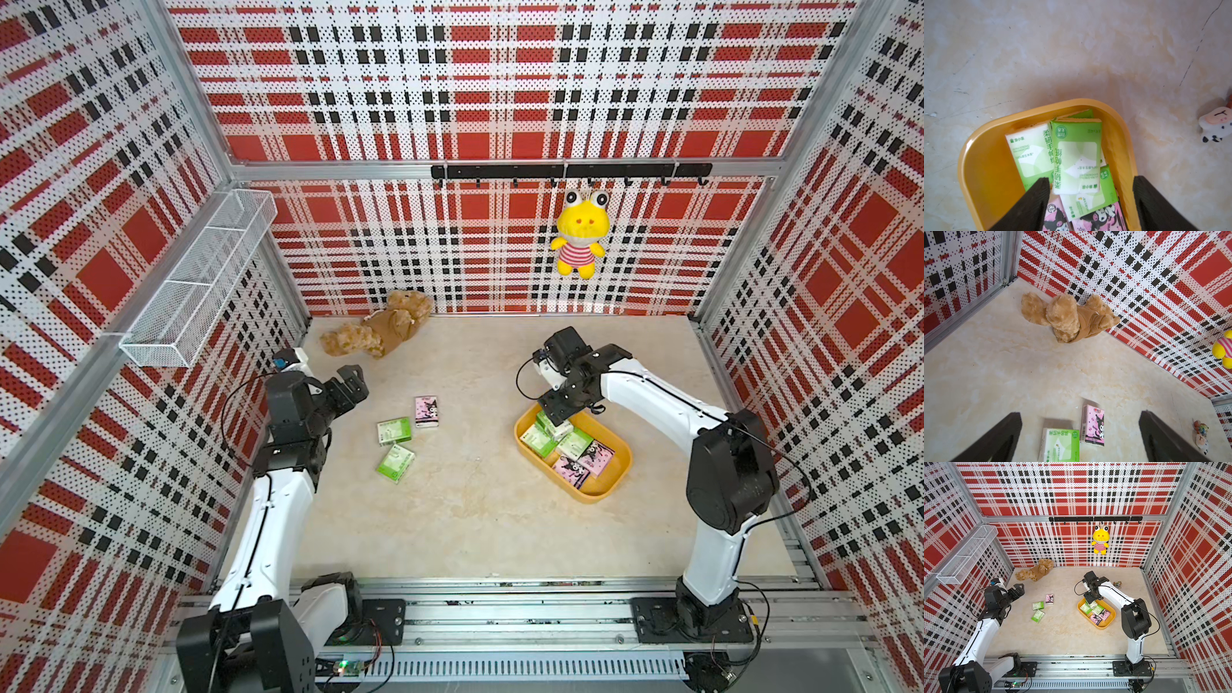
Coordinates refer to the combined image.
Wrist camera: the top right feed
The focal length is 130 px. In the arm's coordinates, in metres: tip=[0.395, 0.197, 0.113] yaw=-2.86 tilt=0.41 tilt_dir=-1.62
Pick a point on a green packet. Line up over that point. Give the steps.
Green packet: pixel (1076, 155)
Going straight down, the gripper lands at: (1084, 163)
Error right in the picture ≈ -0.008 m
Error up in the picture ≈ 0.009 m
Picture right, in the arm's axes = (cos(yaw), sin(yaw)) = (cos(-2.86), sin(-2.86)) = (-0.961, -0.278)
Picture up, in the arm's axes = (-sin(yaw), cos(yaw)) = (0.278, -0.961)
Move = error right × picture right + error up × picture up = -0.008 × (-0.961, -0.278) + 0.009 × (0.278, -0.961) = (0.010, -0.006) m
Target = tip + move = (0.395, 0.197) + (0.010, -0.006) = (0.405, 0.191) m
Distance to move = √(0.010² + (-0.006)²) = 0.012 m
Lined up already (within 0.02 m)? 0.012 < 0.02, so yes
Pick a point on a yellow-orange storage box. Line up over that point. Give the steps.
Yellow-orange storage box: pixel (983, 140)
Going straight down, the gripper lands at: (1084, 163)
Error right in the picture ≈ -0.097 m
Error up in the picture ≈ 0.025 m
Picture right, in the arm's axes = (cos(yaw), sin(yaw)) = (cos(-2.86), sin(-2.86)) = (-0.961, -0.278)
Picture up, in the arm's axes = (-sin(yaw), cos(yaw)) = (0.278, -0.961)
Move = error right × picture right + error up × picture up = -0.097 × (-0.961, -0.278) + 0.025 × (0.278, -0.961) = (0.100, 0.003) m
Target = tip + move = (0.395, 0.197) + (0.100, 0.003) = (0.495, 0.200) m
Distance to move = √(0.100² + 0.003²) = 0.100 m
Lined up already (within 0.02 m)? 0.100 ≥ 0.02, so no
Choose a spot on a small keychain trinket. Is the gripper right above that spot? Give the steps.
Small keychain trinket: pixel (1227, 118)
Going straight down, the gripper lands at: (1084, 163)
Error right in the picture ≈ 0.210 m
Error up in the picture ≈ 0.039 m
Picture right, in the arm's axes = (cos(yaw), sin(yaw)) = (cos(-2.86), sin(-2.86)) = (-0.961, -0.278)
Picture up, in the arm's axes = (-sin(yaw), cos(yaw)) = (0.278, -0.961)
Move = error right × picture right + error up × picture up = 0.210 × (-0.961, -0.278) + 0.039 × (0.278, -0.961) = (-0.191, -0.096) m
Target = tip + move = (0.395, 0.197) + (-0.191, -0.096) = (0.204, 0.101) m
Distance to move = √((-0.191)² + (-0.096)²) = 0.214 m
Lined up (within 0.02 m)? 0.214 ≥ 0.02, so no
